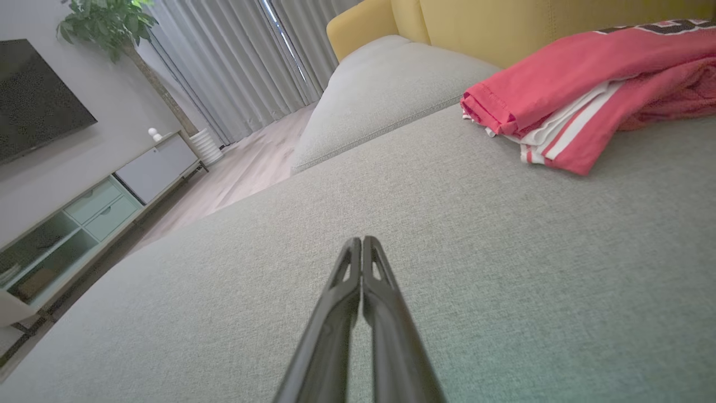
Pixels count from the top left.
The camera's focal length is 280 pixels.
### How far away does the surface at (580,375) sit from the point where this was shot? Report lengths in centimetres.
The depth is 11.9 cm.

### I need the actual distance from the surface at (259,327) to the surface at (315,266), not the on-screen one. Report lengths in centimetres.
approx 6.4 cm

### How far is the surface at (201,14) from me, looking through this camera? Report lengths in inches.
About 118.5 in.

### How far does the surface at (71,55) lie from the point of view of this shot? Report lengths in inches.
It's about 88.4 in away.

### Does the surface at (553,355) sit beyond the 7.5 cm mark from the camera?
yep

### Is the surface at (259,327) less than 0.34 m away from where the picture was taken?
yep

